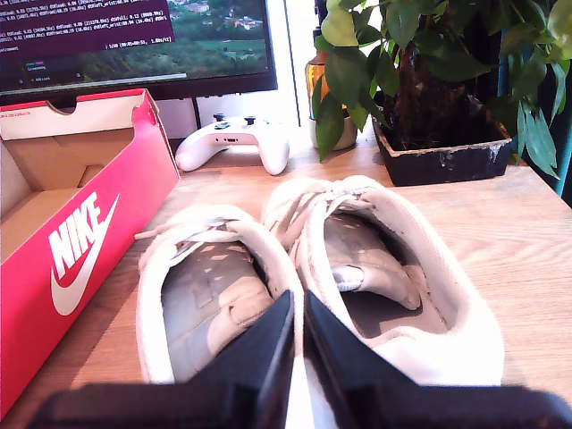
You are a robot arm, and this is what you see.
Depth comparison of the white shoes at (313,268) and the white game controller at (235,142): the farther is the white game controller.
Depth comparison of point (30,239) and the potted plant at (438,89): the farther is the potted plant at (438,89).
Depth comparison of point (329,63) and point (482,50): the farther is point (482,50).
